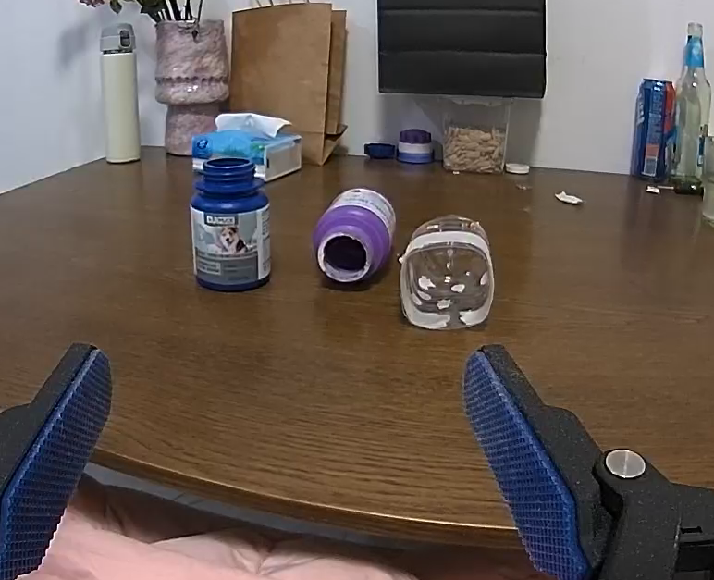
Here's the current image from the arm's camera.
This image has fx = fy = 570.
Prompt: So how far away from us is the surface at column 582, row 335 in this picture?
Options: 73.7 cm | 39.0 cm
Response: 39.0 cm

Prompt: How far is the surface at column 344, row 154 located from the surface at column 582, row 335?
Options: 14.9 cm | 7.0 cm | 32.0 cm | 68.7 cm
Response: 68.7 cm

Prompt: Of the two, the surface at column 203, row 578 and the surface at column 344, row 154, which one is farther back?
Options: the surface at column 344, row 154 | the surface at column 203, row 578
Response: the surface at column 344, row 154

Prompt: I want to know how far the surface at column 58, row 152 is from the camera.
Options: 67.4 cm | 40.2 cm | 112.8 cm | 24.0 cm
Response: 112.8 cm

